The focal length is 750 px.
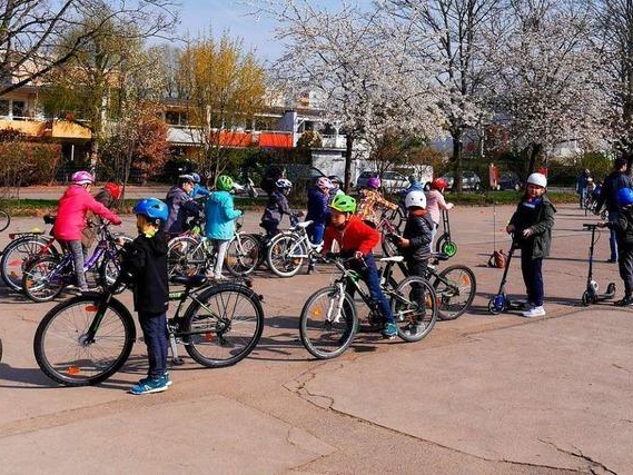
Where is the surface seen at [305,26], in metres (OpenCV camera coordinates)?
(-0.45, -8.53, 30.48)

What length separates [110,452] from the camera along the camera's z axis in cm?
483

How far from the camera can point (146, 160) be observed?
46744mm

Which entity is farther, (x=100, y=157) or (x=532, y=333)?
(x=100, y=157)

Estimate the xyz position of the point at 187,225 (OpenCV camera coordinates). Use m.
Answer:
(-2.05, -0.19, 12.02)

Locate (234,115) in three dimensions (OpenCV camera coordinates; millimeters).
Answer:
(-4044, -6013, 37141)

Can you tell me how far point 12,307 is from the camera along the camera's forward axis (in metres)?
9.29

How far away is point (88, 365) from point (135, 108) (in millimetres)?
20121

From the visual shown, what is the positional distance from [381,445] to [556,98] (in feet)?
121

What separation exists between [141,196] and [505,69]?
786 inches

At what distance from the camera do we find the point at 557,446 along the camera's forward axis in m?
5.14

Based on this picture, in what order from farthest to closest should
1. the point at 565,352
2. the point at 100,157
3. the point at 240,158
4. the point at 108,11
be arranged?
the point at 240,158, the point at 100,157, the point at 108,11, the point at 565,352

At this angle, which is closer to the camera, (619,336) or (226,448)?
(226,448)

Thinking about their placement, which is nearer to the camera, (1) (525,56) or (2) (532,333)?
(2) (532,333)

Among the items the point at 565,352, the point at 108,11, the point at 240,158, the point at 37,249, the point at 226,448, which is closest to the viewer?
the point at 226,448

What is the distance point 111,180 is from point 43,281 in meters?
18.2

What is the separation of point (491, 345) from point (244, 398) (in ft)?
10.3

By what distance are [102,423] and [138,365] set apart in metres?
1.56

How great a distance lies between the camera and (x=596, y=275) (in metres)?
13.3

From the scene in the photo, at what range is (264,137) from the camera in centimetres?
5154

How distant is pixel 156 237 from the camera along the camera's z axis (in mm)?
6191

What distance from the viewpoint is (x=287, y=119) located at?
188ft

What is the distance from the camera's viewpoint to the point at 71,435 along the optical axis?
511 cm
